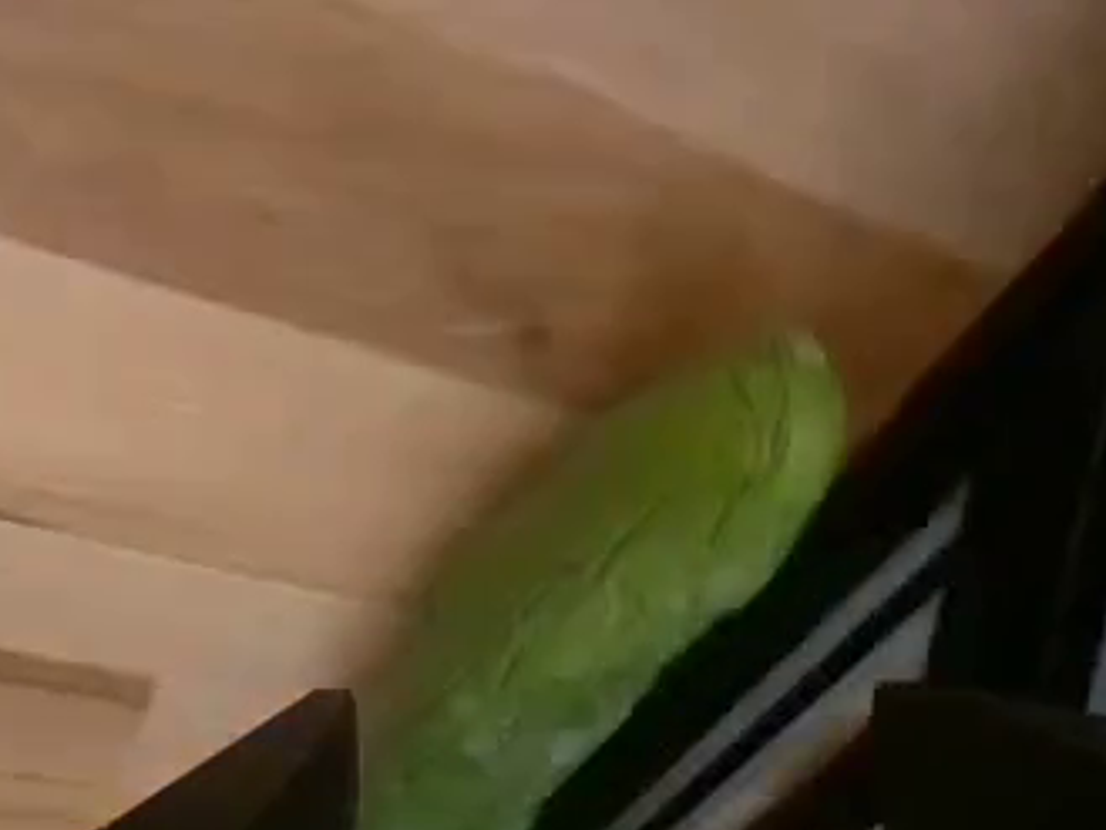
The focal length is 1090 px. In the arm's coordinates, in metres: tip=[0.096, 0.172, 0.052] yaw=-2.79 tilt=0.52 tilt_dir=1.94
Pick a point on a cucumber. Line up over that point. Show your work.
Cucumber: at (579, 623)
Where the gripper would land: (590, 341)
Error right in the picture ≈ -0.001 m
Error up in the picture ≈ -0.028 m
Picture right, in the arm's axes = (cos(yaw), sin(yaw)) = (cos(-2.79), sin(-2.79)) = (-0.939, -0.344)
Picture up, in the arm's axes = (-sin(yaw), cos(yaw)) = (0.344, -0.939)
Move = error right · picture right + error up · picture up = -0.001 · (-0.939, -0.344) + (-0.028) · (0.344, -0.939) = (-0.009, 0.027) m
New position = tip + move = (0.096, 0.172) + (-0.009, 0.027) = (0.087, 0.199) m
Distance to move = √((-0.009)² + 0.027²) = 0.028 m
Lined up before moving (within 0.02 m)? 0.028 ≥ 0.02, so no
